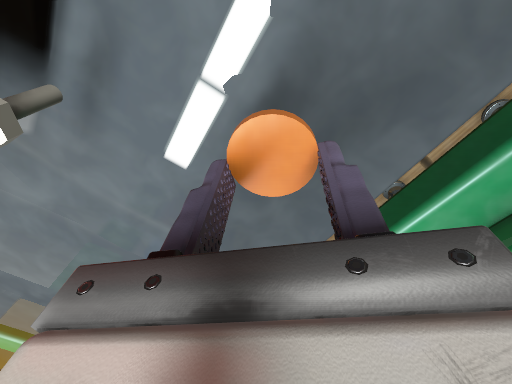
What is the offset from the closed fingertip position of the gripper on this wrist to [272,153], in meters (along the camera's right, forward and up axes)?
(-0.001, -0.008, 0.006)

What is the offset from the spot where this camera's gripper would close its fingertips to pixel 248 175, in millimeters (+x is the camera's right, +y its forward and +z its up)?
(-15, 2, -6)

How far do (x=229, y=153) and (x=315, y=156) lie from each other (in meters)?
0.048

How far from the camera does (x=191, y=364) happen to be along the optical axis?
4.7cm

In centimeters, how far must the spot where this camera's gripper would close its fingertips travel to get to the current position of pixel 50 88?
15.2

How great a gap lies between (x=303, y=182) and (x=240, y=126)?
4.9 centimetres

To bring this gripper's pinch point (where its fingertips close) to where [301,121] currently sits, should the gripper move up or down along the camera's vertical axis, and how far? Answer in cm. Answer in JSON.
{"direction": "up", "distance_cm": 2.1}

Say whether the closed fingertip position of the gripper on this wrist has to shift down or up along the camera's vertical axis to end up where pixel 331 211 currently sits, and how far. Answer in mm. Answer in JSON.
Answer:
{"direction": "down", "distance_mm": 23}

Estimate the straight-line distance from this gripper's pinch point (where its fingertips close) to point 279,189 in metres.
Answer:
0.016

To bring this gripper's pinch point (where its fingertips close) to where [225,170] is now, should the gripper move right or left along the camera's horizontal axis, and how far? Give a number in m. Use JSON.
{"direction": "left", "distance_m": 0.028}

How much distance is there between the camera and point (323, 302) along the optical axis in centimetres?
5.2

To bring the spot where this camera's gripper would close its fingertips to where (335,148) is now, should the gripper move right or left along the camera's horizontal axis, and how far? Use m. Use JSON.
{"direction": "right", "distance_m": 0.030}

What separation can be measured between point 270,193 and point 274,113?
0.162 feet

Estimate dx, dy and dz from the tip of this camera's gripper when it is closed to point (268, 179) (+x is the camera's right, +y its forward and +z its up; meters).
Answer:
(-0.003, 0.002, -0.008)

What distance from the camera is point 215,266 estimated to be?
0.066 metres

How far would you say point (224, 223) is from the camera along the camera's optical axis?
0.130 metres

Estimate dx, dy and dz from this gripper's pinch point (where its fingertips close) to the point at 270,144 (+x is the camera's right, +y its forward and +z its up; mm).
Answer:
(-3, -11, 10)

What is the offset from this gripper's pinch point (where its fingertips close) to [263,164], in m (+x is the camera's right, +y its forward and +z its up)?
(-0.006, -0.004, 0.000)

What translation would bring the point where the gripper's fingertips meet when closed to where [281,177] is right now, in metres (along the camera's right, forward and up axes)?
(0.004, 0.000, -0.007)

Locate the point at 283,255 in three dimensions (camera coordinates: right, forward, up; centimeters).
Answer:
(0.7, 6.4, -1.6)
